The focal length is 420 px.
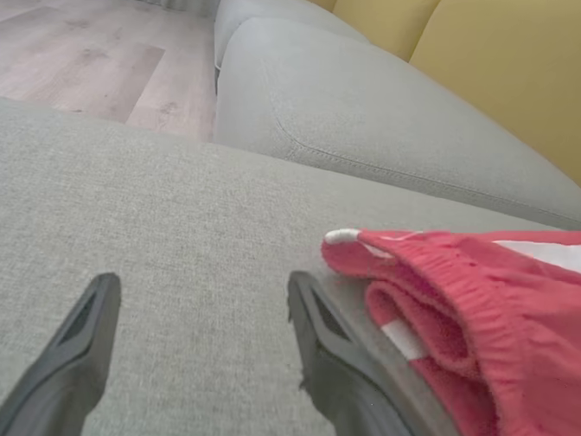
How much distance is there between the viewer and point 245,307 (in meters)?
0.188

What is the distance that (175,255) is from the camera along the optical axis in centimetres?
20.0

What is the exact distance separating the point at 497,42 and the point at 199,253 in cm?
119.6

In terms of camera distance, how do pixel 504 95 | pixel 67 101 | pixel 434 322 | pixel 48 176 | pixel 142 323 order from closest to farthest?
1. pixel 142 323
2. pixel 434 322
3. pixel 48 176
4. pixel 504 95
5. pixel 67 101

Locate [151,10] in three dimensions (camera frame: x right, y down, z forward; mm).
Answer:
(-955, -1441, 2899)

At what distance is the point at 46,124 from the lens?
288 mm

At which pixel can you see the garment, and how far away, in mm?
(539, 345), 161 mm

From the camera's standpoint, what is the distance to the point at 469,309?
6.67 inches

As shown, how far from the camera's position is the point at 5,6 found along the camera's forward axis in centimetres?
191.6

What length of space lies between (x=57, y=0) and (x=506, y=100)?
8.056 ft

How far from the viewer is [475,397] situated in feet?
0.608

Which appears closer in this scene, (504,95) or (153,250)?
(153,250)

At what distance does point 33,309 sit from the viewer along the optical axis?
145mm

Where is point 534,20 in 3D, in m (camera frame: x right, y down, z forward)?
(0.532, -0.436, 1.080)

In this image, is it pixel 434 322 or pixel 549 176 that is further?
pixel 549 176

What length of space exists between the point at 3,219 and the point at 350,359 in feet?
0.585

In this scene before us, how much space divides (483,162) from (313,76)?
30.3 centimetres

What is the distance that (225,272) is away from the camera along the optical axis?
0.664ft
